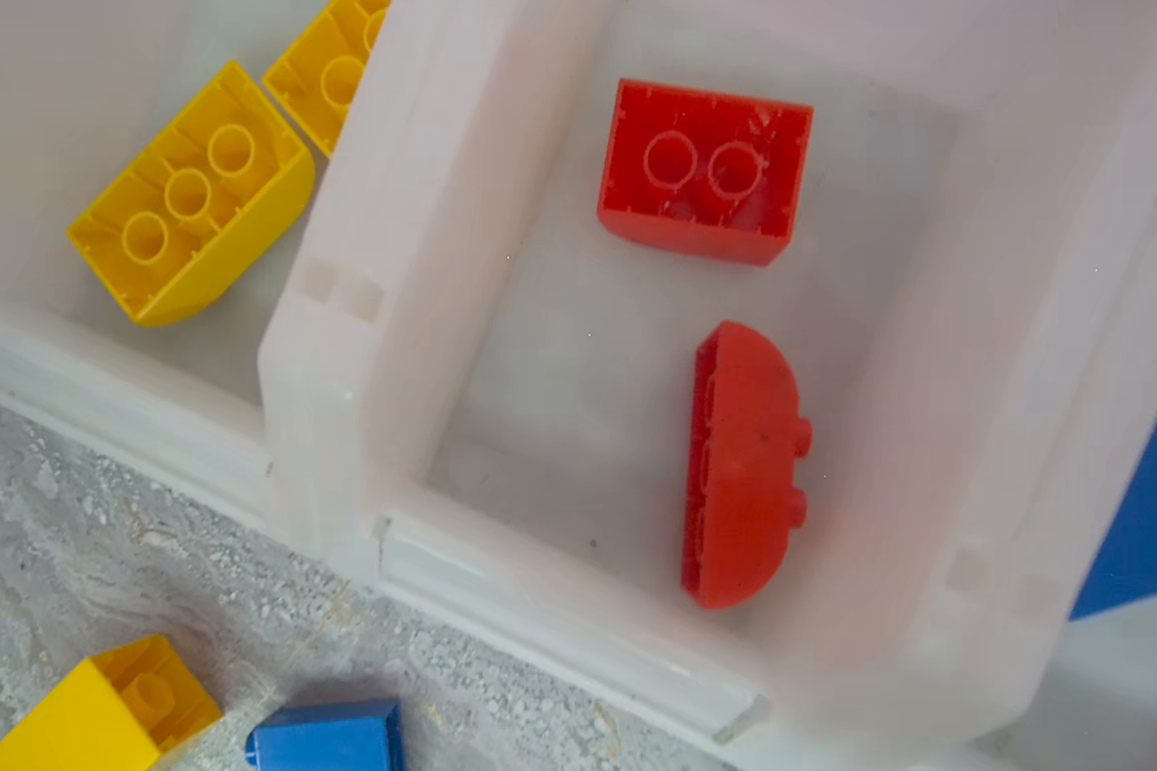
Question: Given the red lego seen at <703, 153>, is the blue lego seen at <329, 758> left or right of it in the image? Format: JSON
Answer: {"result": "left"}

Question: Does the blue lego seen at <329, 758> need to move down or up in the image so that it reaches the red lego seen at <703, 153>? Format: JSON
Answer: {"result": "up"}

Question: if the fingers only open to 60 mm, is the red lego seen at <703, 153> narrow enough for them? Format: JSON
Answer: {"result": true}

